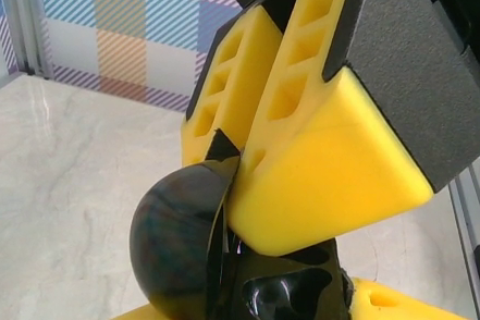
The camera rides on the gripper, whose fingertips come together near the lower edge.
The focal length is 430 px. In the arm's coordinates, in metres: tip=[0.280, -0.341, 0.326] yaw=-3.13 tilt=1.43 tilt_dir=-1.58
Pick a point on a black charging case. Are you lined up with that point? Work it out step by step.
Black charging case: at (280, 305)
Spot straight below the gripper: (286, 304)
Error right in the image ≈ -0.004 m
Error up in the image ≈ -0.013 m
Image right, in the arm's axes = (cos(yaw), sin(yaw)) = (cos(-3.13), sin(-3.13)) = (-1.000, -0.012)
Image up, in the arm's axes = (-sin(yaw), cos(yaw)) = (0.012, -1.000)
Move = error right × image right + error up × image up = -0.004 × (-1.000, -0.012) + (-0.013) × (0.012, -1.000) = (0.004, 0.013) m
Target = tip + move = (0.280, -0.341) + (0.004, 0.013) = (0.284, -0.328) m
Distance to move = √(0.004² + 0.013²) = 0.014 m
Lined up (within 0.02 m)? 0.014 < 0.02, so yes
